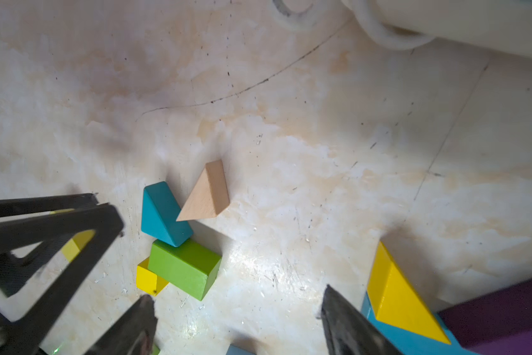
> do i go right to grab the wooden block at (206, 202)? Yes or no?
no
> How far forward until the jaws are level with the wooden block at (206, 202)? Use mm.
approx. 83 mm
